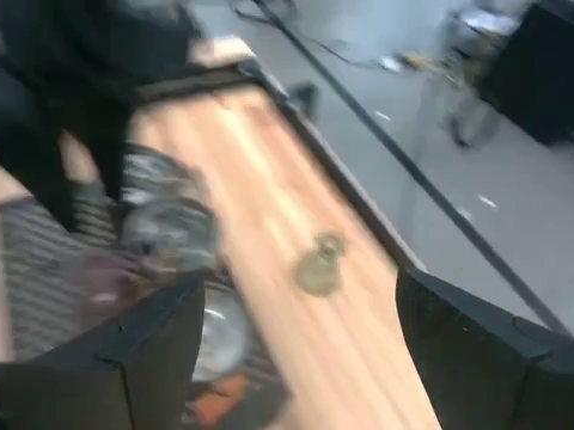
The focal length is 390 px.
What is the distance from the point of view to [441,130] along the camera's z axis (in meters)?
2.25

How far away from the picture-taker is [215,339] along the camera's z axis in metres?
0.29

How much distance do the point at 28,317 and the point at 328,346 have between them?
1.166ft

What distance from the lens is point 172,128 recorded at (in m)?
0.72

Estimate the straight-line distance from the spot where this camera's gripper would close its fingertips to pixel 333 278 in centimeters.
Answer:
47.1

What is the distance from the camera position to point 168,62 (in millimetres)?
195

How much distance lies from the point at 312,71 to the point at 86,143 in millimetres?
2369

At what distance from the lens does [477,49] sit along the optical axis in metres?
2.70

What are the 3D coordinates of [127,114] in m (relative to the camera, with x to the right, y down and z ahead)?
(-0.105, -0.066, 0.248)

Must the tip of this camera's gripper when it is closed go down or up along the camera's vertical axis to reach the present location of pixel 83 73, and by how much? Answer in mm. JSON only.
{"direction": "up", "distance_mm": 95}

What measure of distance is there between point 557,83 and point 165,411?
2.62 metres

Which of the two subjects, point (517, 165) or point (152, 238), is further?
point (517, 165)

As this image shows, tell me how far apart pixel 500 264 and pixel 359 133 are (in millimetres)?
948

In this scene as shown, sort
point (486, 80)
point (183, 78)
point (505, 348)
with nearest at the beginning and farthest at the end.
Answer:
point (505, 348) < point (183, 78) < point (486, 80)

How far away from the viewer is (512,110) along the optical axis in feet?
7.72

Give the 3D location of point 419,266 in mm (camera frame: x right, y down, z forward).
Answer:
(203, 80, 606)

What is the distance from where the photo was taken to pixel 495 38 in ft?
8.93

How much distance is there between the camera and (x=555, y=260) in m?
1.80

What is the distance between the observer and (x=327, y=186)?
695 millimetres

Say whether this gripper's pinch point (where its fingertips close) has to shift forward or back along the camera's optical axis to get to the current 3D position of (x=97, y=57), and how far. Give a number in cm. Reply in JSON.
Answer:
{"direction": "forward", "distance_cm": 8.9}

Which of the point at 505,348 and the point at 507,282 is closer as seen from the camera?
the point at 505,348

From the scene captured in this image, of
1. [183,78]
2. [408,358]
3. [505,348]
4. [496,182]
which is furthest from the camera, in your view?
[496,182]

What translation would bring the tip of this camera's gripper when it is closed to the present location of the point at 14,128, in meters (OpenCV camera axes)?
(-0.125, -0.057, 0.054)

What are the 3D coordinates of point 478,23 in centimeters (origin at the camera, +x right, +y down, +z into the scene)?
(136.5, -136.9, 281.0)

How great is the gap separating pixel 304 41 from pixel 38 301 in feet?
8.65

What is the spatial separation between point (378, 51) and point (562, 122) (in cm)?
119.3

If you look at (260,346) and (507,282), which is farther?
(507,282)
